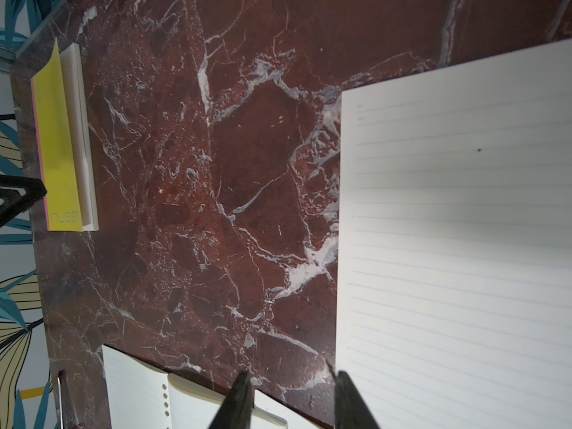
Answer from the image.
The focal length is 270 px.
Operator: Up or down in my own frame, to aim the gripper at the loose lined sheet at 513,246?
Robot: You'd move up.
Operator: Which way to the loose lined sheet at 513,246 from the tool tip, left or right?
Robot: That's right.
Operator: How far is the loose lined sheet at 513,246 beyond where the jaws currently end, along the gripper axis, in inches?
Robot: Close to 1.9 inches.
